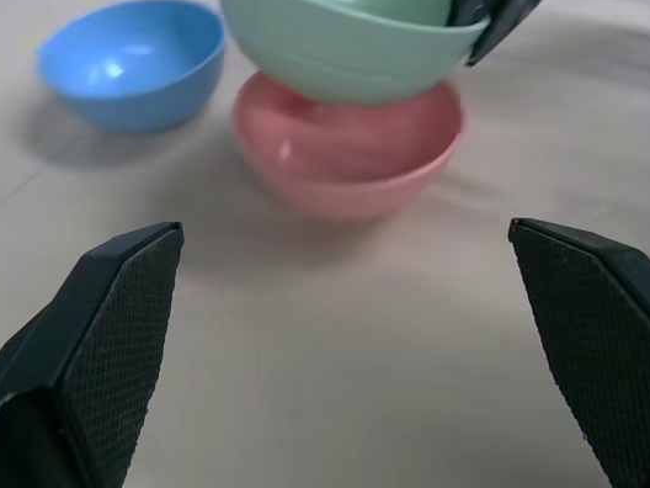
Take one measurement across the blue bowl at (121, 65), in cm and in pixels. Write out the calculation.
Physical size ≈ 13.1 cm
Endpoints: (38, 65), (222, 65)
Size in the image = 222 − 38 = 184 px
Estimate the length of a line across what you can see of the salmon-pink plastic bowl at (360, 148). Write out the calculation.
Physical size ≈ 10.8 cm
Endpoints: (239, 143), (450, 153)
Size in the image = √((450 − 239)² + (153 − 143)²) = 211 px
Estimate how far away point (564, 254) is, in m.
0.082
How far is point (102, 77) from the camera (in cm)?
38.3
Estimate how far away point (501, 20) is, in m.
0.231
